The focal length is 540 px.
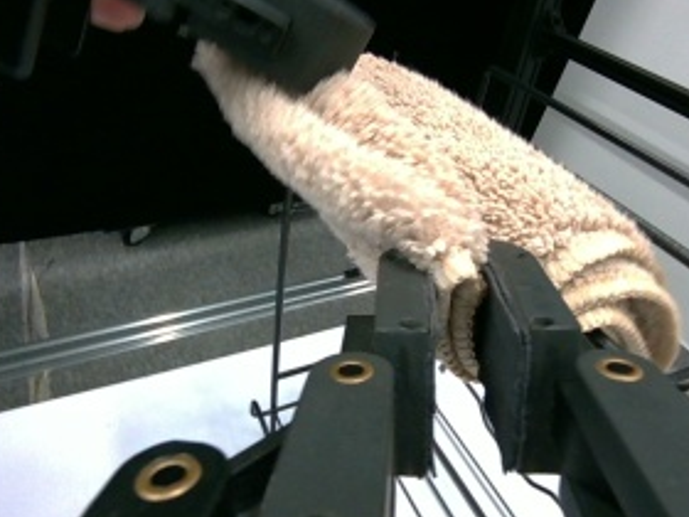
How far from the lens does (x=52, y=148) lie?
47.15 inches

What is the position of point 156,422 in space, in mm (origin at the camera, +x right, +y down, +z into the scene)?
(-129, 114, 388)

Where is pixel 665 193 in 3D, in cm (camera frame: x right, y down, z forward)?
(80.1, -16.3, 124.5)

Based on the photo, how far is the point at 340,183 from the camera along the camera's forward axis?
110 mm

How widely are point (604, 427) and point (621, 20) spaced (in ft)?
4.967

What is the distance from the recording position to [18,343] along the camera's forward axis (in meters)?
1.207

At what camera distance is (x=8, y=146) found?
1.161 m

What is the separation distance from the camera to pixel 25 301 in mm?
1296

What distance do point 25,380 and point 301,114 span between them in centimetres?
121.4

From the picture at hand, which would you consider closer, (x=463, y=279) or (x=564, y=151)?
(x=463, y=279)

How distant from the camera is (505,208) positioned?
11.3 cm

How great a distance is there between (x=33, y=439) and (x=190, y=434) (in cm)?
9.6

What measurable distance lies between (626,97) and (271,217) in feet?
3.467

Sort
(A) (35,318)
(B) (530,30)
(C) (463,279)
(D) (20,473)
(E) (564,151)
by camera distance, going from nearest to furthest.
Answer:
1. (C) (463,279)
2. (D) (20,473)
3. (B) (530,30)
4. (A) (35,318)
5. (E) (564,151)

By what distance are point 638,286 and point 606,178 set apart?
1.473 m

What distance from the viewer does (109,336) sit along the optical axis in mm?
1250

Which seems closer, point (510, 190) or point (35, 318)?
point (510, 190)

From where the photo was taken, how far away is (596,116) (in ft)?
4.538

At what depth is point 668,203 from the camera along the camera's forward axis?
49.00 inches

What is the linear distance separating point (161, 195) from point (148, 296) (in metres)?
0.250

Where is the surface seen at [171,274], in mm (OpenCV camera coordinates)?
(-441, 41, 1436)

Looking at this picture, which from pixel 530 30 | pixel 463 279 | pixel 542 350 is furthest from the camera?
pixel 530 30

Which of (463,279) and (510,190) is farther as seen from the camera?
(510,190)
